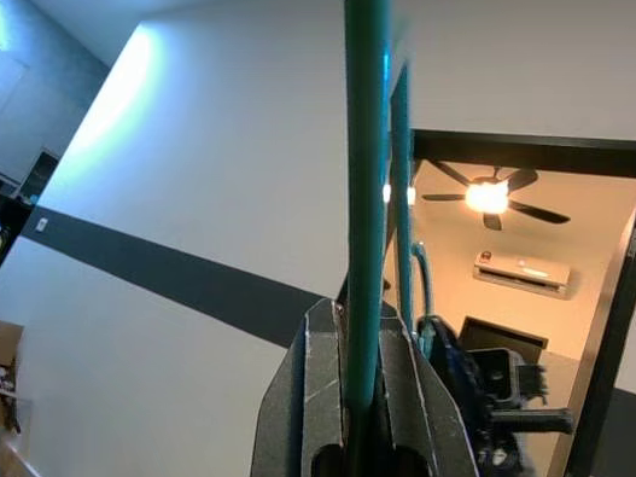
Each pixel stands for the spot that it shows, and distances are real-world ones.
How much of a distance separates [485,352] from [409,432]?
11.90 inches

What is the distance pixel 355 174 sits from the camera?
0.066m

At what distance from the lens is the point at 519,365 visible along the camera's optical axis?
0.333 metres

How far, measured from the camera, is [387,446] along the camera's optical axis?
0.224ft

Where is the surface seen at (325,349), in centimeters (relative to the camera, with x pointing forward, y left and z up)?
(8.1, -0.1, -1.8)

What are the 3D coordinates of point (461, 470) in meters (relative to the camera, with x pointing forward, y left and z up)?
(0.065, -0.019, -0.031)

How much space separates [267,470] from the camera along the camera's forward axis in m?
0.064

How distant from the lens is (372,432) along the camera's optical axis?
0.074m

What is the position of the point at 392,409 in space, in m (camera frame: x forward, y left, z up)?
(0.071, -0.011, -0.025)

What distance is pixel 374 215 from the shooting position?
0.065m

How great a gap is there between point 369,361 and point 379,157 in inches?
1.20

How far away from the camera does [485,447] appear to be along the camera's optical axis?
266 mm

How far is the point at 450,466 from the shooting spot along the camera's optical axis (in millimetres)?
65

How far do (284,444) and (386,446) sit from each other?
0.015 m

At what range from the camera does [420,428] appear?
2.71 inches
